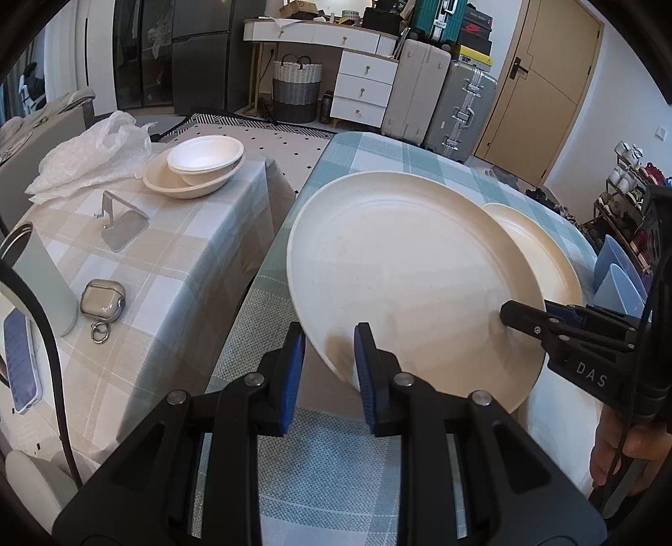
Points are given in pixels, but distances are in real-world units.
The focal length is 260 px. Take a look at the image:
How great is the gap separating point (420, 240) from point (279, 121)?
2216 mm

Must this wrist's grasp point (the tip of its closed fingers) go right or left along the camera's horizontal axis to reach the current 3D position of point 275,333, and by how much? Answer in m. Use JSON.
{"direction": "left", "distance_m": 0.045}

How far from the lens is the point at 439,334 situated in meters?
0.179

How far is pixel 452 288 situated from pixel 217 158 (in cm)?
51.3

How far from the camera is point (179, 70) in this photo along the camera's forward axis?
1.575m

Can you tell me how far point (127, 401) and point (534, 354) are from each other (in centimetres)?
42.8

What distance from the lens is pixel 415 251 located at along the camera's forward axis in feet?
0.723

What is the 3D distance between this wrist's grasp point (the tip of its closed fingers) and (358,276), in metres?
0.074

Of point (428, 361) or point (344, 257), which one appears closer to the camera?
point (428, 361)

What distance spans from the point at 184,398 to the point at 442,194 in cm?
27.5

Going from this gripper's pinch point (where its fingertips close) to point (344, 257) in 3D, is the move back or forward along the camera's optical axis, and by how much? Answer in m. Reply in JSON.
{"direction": "forward", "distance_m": 0.072}

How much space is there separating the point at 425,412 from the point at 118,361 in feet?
1.178

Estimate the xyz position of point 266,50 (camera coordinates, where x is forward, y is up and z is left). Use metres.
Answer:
(1.793, 2.044, 0.601)

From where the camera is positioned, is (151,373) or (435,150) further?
(435,150)

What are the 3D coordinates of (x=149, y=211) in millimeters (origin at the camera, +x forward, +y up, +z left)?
(414, 102, 356)

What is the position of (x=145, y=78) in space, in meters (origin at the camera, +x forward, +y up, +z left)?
(1.782, 2.112, 2.099)

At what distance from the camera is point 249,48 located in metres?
1.688

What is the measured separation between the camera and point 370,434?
0.162 metres

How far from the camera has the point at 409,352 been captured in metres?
0.169

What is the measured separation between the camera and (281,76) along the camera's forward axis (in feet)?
5.567

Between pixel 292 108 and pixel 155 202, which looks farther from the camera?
pixel 292 108

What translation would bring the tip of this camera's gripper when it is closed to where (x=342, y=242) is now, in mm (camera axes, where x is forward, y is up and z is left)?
(78, 51, -10)

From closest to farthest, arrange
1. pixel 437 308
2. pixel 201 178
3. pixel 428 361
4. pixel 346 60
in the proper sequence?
pixel 428 361
pixel 437 308
pixel 201 178
pixel 346 60

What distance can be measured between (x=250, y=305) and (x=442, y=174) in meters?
0.461

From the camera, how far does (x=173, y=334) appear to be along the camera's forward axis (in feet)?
1.026

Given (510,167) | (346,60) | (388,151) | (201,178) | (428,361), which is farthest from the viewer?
(510,167)

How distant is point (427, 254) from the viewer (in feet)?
0.725
